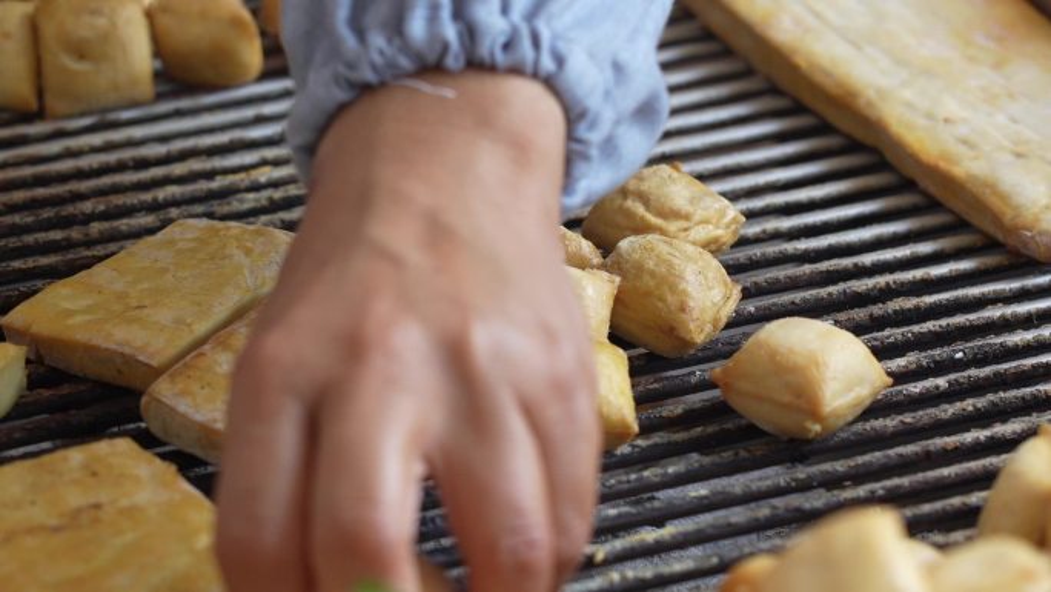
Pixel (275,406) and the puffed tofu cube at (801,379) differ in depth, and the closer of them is pixel (275,406).
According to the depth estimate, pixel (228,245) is 68.7cm from the camera.
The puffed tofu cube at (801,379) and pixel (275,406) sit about 18.4cm from each other.
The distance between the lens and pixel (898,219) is 73.2cm.
